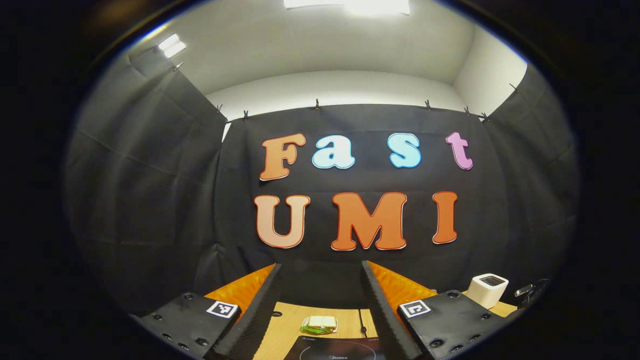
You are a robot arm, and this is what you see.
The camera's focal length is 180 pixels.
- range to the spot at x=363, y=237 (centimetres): 70.2
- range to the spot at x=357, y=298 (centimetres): 62.9
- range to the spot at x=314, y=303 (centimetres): 66.5
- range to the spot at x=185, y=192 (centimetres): 66.8
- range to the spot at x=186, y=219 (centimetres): 62.8
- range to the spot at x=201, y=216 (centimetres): 74.0
